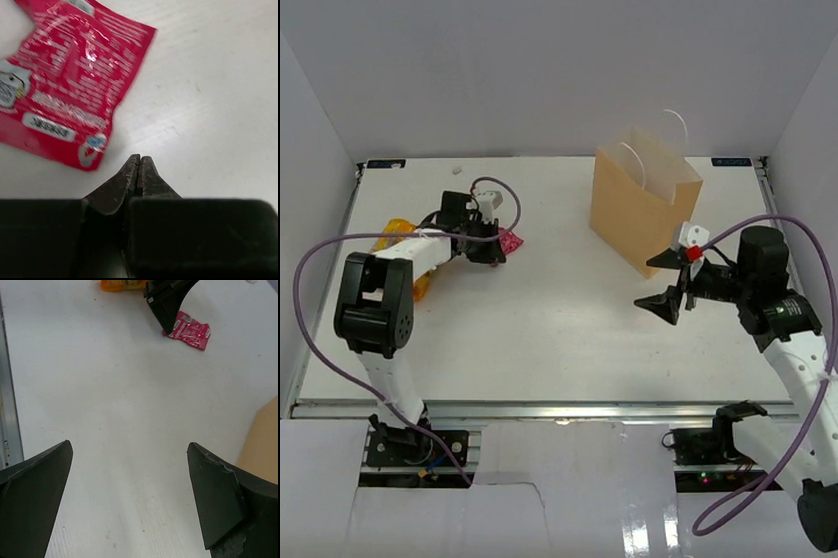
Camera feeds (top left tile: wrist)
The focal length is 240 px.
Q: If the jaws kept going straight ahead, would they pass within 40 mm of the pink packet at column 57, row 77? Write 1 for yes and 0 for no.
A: 0
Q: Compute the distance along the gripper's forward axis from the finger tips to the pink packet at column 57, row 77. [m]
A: Approximately 0.034 m.
